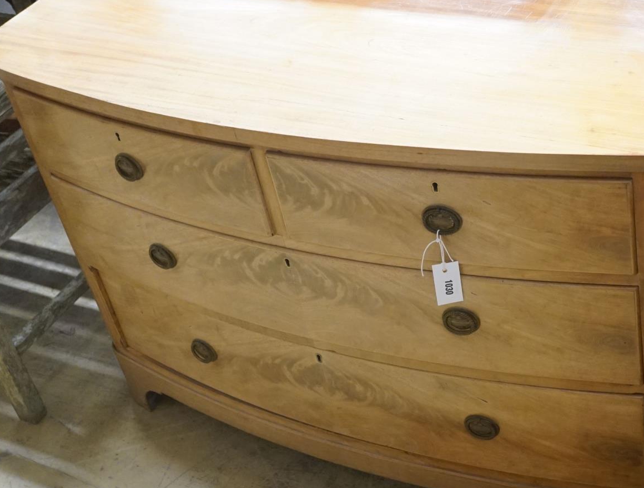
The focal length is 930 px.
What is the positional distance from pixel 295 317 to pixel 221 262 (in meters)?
0.15

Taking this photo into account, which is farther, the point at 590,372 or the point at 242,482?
the point at 242,482

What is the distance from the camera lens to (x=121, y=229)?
167 centimetres

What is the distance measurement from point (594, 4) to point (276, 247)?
1.99 ft

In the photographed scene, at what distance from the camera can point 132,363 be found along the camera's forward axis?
6.43ft

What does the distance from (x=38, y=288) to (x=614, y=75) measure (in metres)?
1.71

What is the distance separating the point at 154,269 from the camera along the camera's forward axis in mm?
1685

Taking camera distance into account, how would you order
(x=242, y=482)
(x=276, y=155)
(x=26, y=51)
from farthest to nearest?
(x=242, y=482) > (x=26, y=51) > (x=276, y=155)

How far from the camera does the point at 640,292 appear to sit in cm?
121

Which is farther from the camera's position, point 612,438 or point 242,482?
point 242,482

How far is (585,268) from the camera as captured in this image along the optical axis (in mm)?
1215

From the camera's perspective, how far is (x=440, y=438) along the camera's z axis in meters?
1.56

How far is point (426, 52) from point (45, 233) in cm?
158

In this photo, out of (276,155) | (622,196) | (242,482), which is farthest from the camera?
(242,482)

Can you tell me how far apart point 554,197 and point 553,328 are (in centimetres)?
23

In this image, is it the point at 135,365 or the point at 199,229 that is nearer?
the point at 199,229

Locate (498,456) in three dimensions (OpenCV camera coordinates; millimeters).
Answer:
(291, 349, 1525)

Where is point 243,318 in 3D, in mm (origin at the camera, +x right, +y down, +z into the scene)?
(-136, 130, 1626)

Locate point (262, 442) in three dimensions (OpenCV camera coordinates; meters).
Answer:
(-0.12, 0.41, 1.93)

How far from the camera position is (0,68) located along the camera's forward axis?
1527 millimetres

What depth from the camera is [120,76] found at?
144 centimetres

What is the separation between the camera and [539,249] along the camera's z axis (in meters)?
1.22

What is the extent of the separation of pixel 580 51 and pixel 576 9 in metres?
0.13
